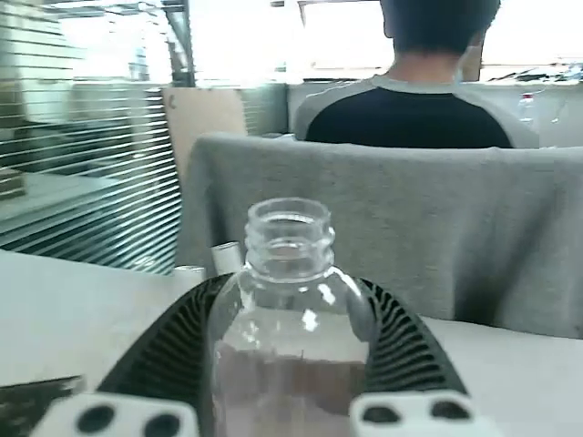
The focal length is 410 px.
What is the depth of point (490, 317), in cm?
45.5
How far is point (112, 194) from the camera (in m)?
1.110
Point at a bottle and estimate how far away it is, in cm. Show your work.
Location: (290, 327)
Edges: (209, 317), (373, 317)
Apparent size = 373 − 209 = 164 px
True size ≈ 4.2 cm
Depth = focal length × true size / apparent size = 410 × 4.2 / 164 = 10.5 cm
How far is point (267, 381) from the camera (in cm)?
9.9
